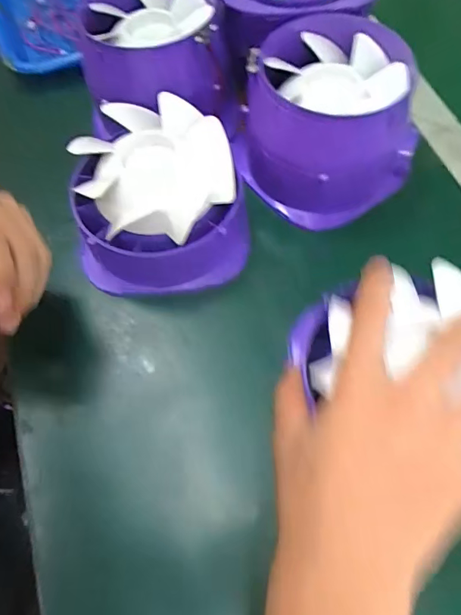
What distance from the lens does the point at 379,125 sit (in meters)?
0.338

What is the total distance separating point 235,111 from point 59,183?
236 mm

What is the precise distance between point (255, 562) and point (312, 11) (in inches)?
18.19

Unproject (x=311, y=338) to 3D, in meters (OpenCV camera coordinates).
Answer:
(0.051, 0.019, 0.297)

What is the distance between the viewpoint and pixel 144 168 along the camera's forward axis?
1.202 feet

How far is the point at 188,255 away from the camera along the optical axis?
1.121 feet

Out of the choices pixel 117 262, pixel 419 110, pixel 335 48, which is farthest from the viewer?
pixel 419 110

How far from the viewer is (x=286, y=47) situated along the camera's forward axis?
14.49 inches

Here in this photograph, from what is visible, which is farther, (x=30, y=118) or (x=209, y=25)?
(x=30, y=118)

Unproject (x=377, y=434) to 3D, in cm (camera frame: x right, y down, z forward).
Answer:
(6.6, 5.7, 21.3)

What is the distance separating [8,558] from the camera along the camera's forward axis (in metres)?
0.382

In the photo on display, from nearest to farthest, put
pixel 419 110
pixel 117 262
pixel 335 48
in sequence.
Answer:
pixel 117 262 → pixel 335 48 → pixel 419 110

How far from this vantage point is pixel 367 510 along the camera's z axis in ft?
0.667

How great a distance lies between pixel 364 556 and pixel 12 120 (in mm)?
519

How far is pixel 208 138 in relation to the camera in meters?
0.349

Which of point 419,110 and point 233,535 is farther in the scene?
point 419,110

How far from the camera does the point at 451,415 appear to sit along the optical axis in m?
0.214

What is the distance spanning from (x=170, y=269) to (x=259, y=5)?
0.769 feet

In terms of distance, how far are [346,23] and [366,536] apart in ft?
1.218

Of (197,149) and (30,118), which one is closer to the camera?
(197,149)

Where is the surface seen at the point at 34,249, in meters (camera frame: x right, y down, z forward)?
(-0.117, -0.034, 0.284)

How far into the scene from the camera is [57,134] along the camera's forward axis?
1.595ft
